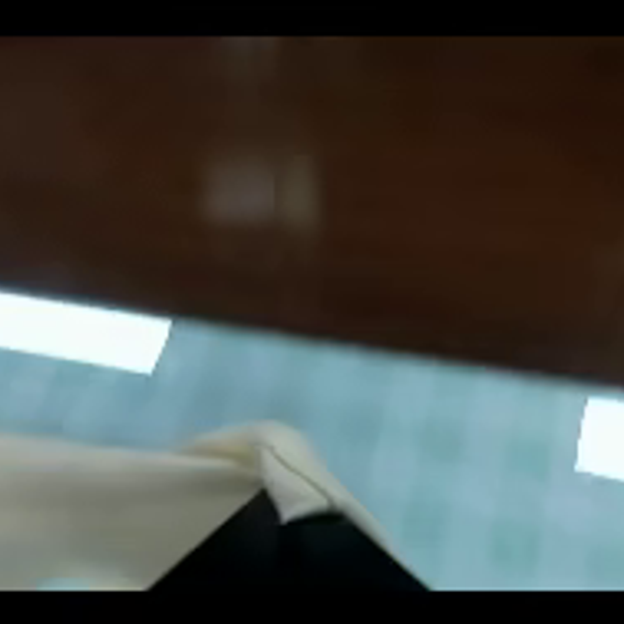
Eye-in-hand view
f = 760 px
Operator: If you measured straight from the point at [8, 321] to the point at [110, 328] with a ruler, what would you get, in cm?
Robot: approximately 12.4 cm
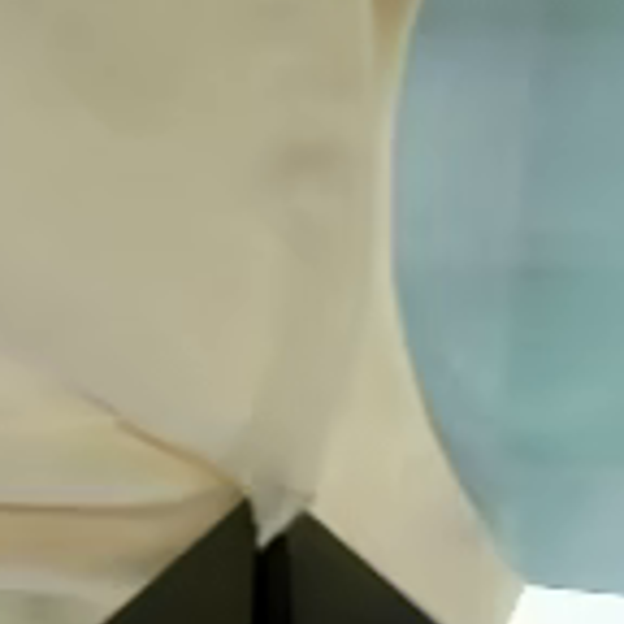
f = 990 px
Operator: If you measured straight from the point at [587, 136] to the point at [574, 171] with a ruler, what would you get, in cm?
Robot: approximately 0.7 cm
